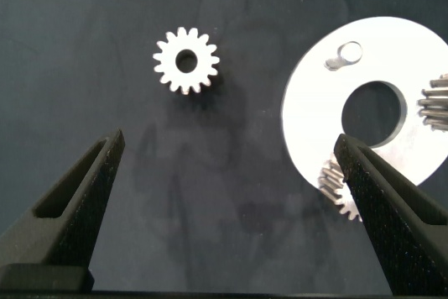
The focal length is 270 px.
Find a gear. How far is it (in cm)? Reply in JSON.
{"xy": [185, 43], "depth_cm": 17.3}
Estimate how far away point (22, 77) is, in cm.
19.6
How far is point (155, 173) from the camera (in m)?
0.213
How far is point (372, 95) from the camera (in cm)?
20.6
